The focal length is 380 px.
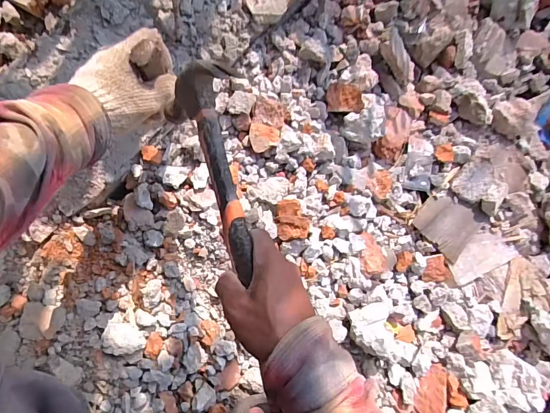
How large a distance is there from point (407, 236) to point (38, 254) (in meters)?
0.572

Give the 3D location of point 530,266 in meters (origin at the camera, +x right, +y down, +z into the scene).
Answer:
(0.448, 0.106, 0.699)

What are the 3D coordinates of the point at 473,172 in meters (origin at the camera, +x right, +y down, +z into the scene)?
(0.341, -0.058, 0.685)

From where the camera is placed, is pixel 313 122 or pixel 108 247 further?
pixel 313 122

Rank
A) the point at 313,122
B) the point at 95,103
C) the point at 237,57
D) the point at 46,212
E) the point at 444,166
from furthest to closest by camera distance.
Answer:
the point at 444,166
the point at 313,122
the point at 237,57
the point at 46,212
the point at 95,103

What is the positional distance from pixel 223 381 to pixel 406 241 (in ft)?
1.217

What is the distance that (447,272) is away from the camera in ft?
2.104

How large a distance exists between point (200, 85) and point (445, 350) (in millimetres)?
566

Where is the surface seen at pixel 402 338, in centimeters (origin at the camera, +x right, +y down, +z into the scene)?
(20.3, 21.4, 61.8)

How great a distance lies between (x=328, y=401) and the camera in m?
0.258

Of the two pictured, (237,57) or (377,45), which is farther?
(377,45)

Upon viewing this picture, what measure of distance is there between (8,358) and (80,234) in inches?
7.21

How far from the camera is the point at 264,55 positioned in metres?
0.588

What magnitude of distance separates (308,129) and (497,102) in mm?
355

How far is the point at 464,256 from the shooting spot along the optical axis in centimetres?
67.4

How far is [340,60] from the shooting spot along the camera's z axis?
647 mm

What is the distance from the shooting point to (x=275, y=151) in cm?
56.7

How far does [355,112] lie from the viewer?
625 millimetres

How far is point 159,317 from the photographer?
0.495 m

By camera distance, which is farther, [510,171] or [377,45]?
[510,171]

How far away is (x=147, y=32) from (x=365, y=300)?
0.454 meters

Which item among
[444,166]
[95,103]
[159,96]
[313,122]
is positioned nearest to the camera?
[95,103]

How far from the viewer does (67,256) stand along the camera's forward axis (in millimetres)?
493
